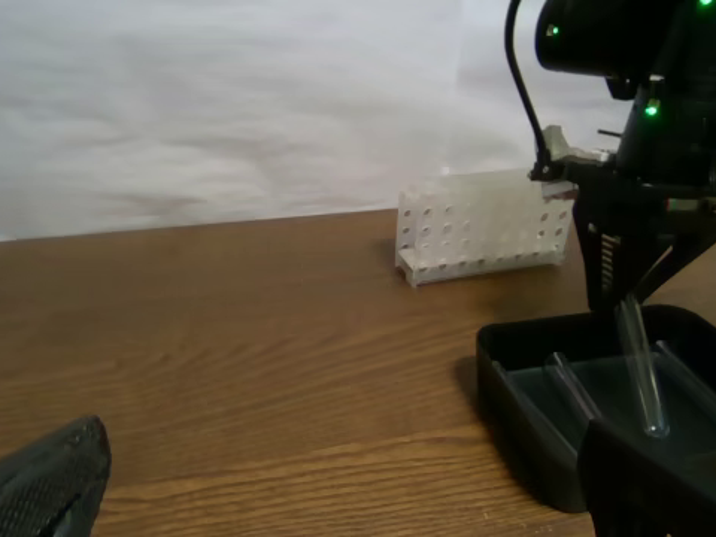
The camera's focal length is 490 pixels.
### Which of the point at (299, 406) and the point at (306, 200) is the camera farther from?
The point at (306, 200) is the farther one.

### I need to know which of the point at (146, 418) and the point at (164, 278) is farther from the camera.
The point at (164, 278).

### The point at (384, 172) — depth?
Its depth is about 63.9 centimetres.

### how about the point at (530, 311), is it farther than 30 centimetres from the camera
yes

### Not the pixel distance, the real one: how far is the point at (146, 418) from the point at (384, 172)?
roughly 42.7 centimetres

